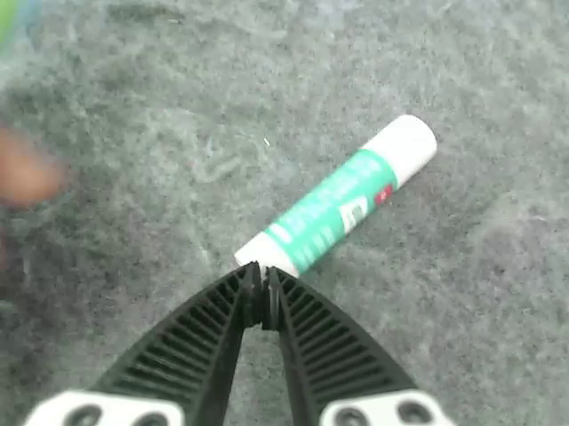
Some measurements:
does the camera sit more than 9 inches from the point at (449, 133)
Yes or no?
Answer: no
Guess how far the point at (401, 19) is from the lens. Reply in plain English.
Answer: Its depth is about 7 inches.
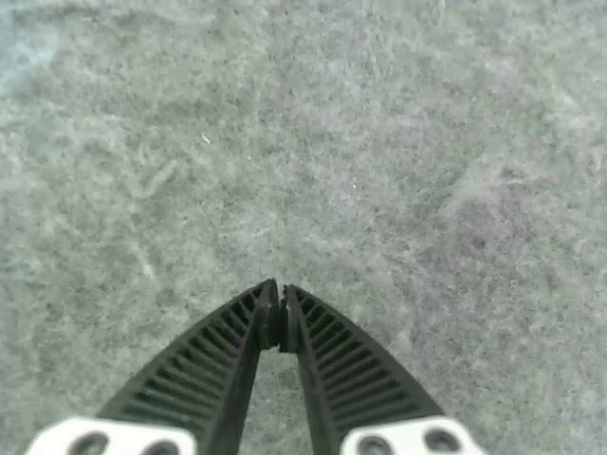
does the camera sit more than 10 inches from the point at (361, 110)
Yes or no?
Answer: no
Guess how far the point at (187, 281) is from the lens. Reply in plain English.
Answer: Its depth is about 5 inches.
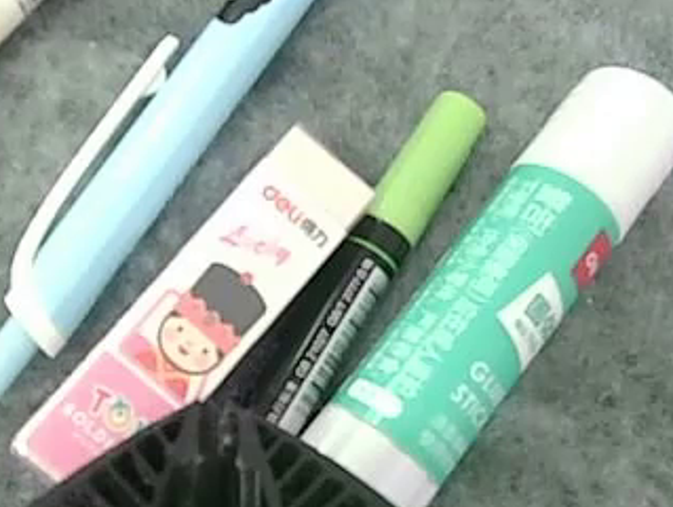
does the camera sit more than 3 inches from the point at (226, 474)
Yes or no?
Answer: yes
Guess how far the point at (17, 419) is from the lens. Reply in plain English.
Answer: Its depth is about 5 inches.
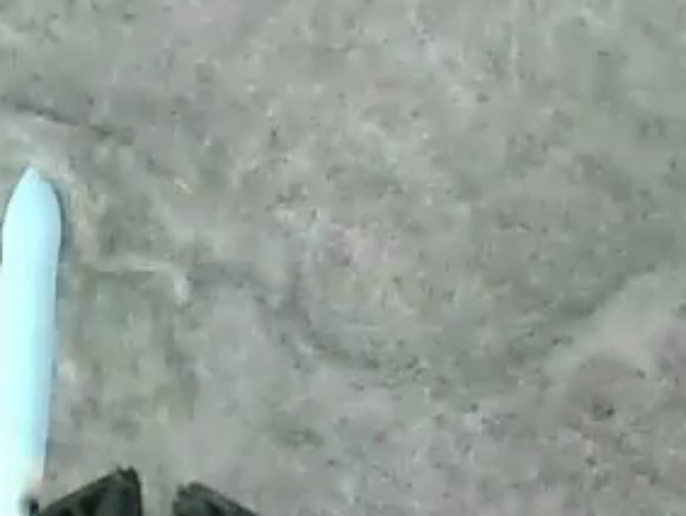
does the camera sit more than 3.7 inches from the point at (631, 100)
Yes or no?
Answer: yes
Guess how far the point at (233, 333) is from the lens. Reply in plain English.
Answer: Its depth is about 9 inches.
